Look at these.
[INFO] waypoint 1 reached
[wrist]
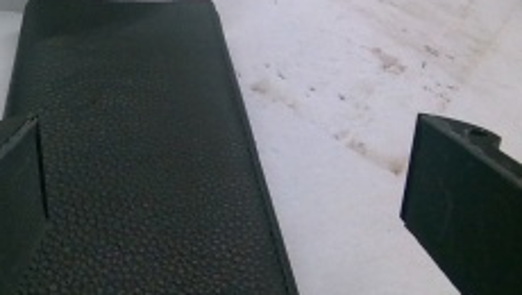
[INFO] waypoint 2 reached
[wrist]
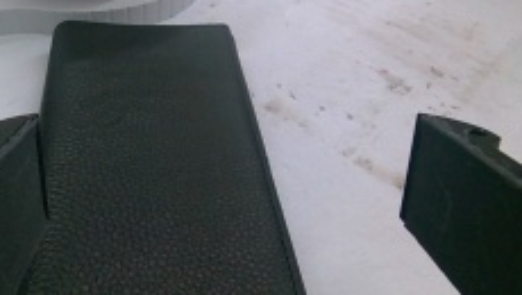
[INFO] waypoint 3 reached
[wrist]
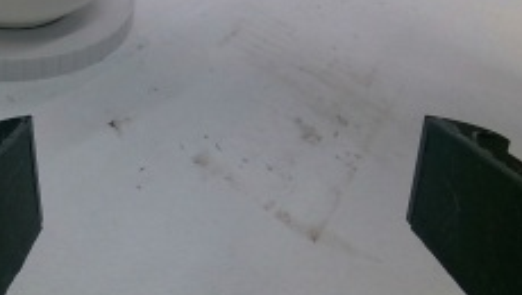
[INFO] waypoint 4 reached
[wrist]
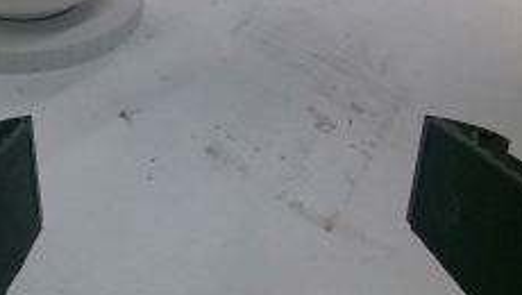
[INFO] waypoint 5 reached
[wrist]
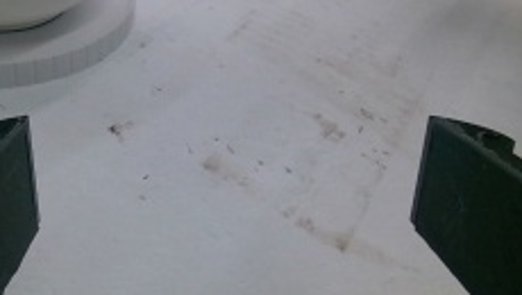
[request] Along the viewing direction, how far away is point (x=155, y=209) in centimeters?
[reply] 21.2 cm, roughly.
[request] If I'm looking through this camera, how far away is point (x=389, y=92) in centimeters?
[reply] Point (x=389, y=92) sits about 32.2 cm away.
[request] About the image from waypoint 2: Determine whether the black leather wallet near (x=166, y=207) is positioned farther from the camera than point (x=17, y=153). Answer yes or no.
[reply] Yes.
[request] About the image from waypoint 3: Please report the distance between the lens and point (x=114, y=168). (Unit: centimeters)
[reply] Its depth is about 24.2 cm.
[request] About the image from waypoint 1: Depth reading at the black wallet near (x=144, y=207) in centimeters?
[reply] Depth: 15.6 cm.
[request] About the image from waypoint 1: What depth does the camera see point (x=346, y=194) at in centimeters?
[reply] Its depth is about 20.0 cm.
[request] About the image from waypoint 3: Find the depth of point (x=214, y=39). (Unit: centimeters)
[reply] Around 34.7 cm.
